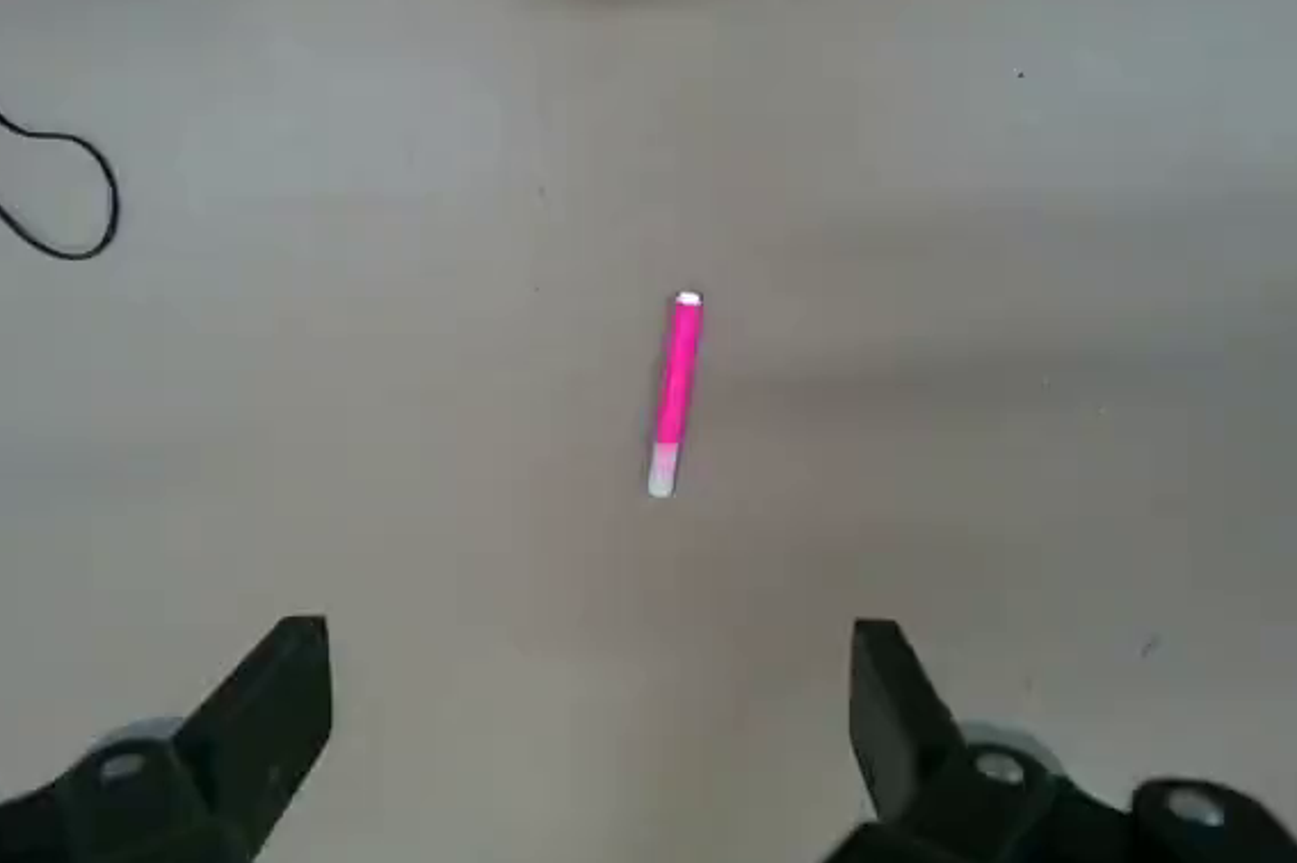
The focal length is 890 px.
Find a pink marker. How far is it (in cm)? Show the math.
Pixel: (681, 345)
Opposite edges: (661, 495), (690, 292)
Apparent span = √((690 − 661)² + (495 − 292)²) = 205 px
True span ≈ 13.3 cm
Distance = focal length × true span ÷ apparent span = 890 × 13.3 ÷ 205 = 57.7 cm
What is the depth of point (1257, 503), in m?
0.59
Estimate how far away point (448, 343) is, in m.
0.56
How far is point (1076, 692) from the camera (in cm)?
61.1
